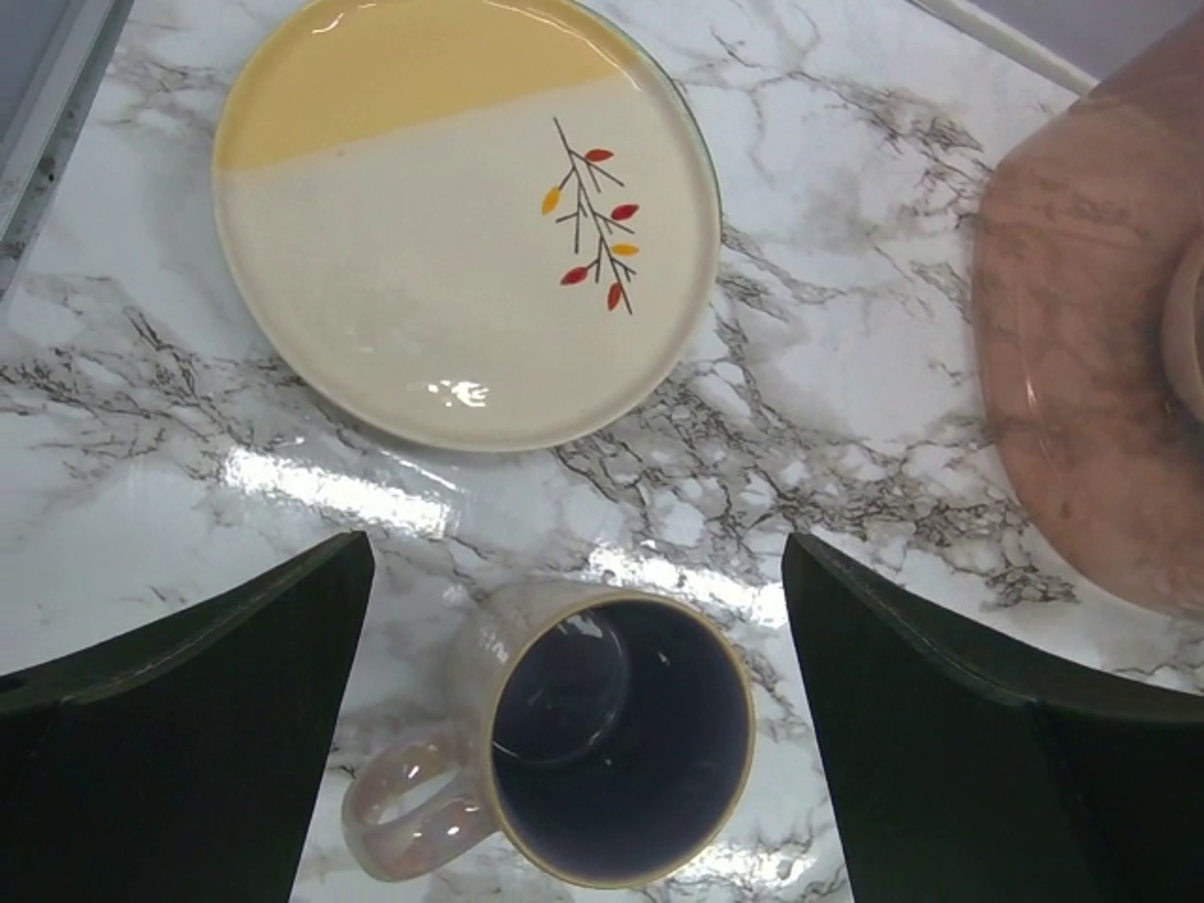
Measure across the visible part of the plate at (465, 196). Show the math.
True size ≈ 21.0 cm
Edges: (219, 225), (719, 225)
Size in pixels = 719 − 219 = 500 px
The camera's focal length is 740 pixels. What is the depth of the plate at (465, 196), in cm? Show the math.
Distance from the camera = focal length × true size ÷ size in pixels = 740 × 21.0 ÷ 500 = 31.1 cm
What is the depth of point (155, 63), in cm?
30.8
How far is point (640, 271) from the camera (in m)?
0.329
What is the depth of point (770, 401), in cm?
38.0
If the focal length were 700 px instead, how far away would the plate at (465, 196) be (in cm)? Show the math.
Distance from the camera = focal length × true size ÷ size in pixels = 700 × 21.0 ÷ 500 = 29.4 cm
